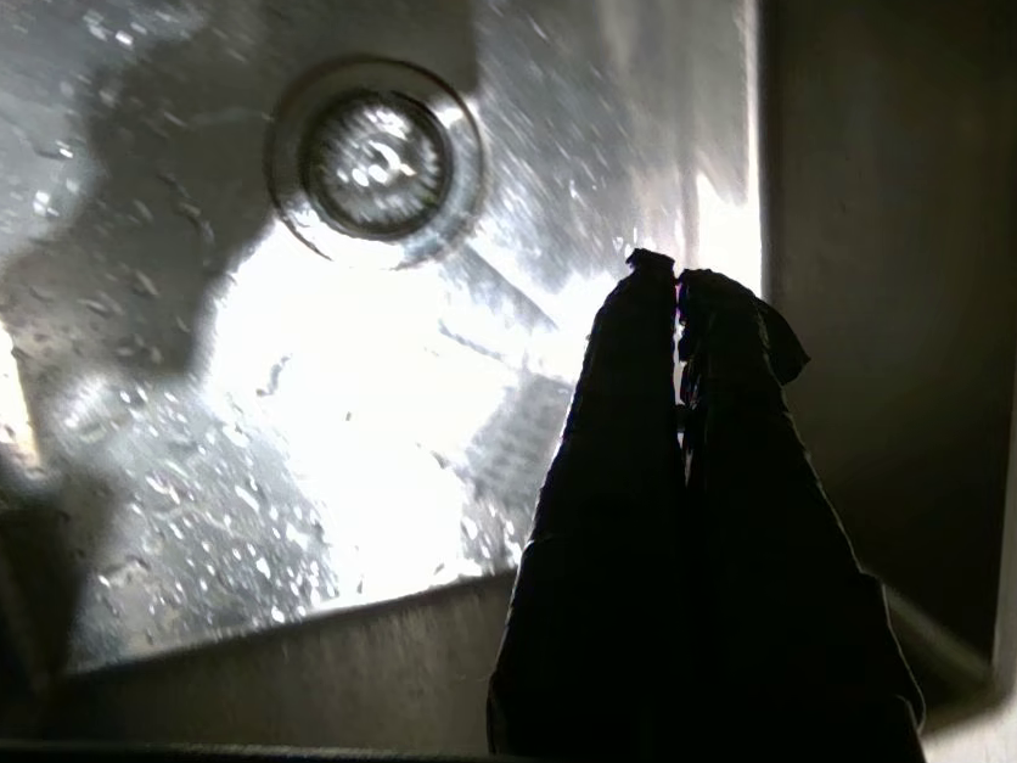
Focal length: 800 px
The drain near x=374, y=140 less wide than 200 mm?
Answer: Yes.
